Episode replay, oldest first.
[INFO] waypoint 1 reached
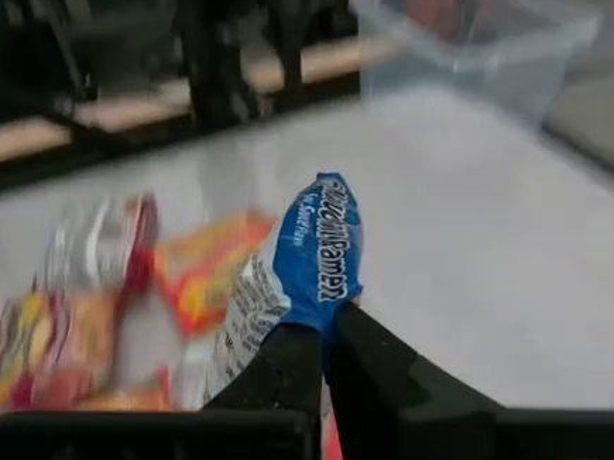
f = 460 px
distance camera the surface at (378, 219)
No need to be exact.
51cm.
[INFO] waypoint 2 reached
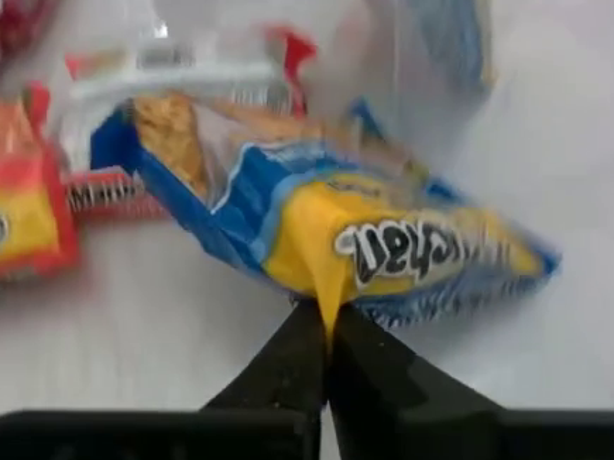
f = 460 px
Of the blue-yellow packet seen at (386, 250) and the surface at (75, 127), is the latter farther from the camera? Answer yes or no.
Yes.
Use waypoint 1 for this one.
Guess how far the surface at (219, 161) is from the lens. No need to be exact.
60cm.
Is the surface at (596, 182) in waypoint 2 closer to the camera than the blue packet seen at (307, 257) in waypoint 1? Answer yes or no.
No.
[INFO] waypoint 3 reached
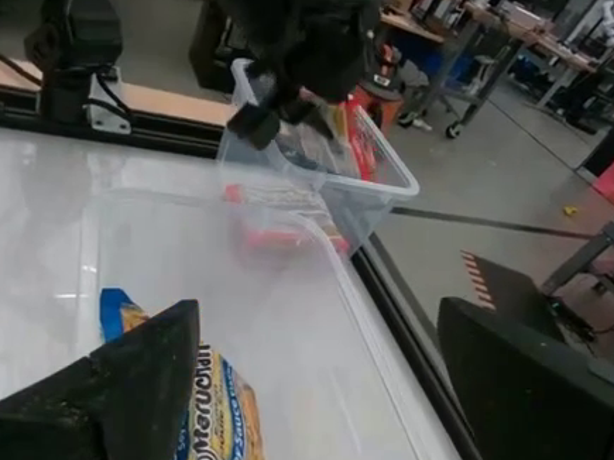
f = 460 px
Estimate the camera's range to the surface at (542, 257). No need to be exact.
299cm.
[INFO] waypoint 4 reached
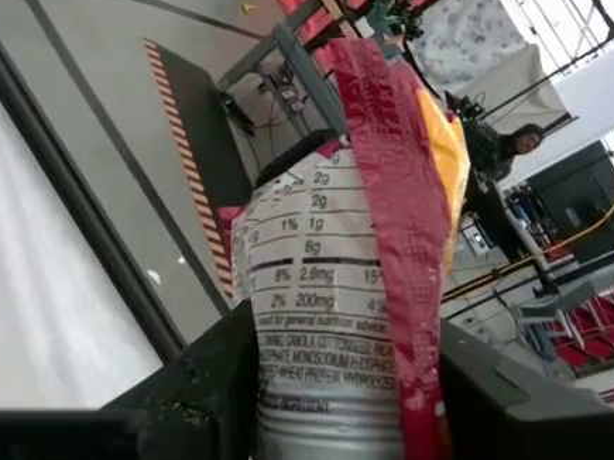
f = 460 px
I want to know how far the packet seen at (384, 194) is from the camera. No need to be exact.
8cm.
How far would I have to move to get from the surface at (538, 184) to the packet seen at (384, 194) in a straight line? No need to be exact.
280cm.
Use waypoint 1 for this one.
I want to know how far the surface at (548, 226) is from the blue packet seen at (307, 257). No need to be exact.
47cm.
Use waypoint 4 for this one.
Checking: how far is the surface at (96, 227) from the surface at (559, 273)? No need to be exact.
274cm.
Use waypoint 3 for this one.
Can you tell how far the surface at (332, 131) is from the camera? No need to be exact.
51cm.
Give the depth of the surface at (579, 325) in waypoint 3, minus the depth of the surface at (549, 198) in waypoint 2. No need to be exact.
229cm.
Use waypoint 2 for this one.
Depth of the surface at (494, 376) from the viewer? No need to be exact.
16cm.
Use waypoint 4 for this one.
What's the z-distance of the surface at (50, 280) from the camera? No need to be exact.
33cm.
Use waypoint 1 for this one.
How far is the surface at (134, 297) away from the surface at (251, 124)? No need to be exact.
32cm.
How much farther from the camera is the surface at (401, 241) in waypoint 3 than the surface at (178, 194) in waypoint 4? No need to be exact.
49cm.
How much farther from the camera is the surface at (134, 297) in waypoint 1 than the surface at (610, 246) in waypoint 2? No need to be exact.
24cm.
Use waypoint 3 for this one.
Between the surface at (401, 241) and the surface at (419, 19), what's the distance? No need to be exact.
207cm.
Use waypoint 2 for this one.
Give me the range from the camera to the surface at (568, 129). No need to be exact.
24cm.
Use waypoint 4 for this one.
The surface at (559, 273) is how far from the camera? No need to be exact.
261cm.
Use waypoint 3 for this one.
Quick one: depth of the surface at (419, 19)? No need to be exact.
355cm.
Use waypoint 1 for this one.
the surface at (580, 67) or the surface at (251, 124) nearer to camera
The surface at (251, 124).
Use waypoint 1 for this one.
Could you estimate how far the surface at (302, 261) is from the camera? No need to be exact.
10cm.
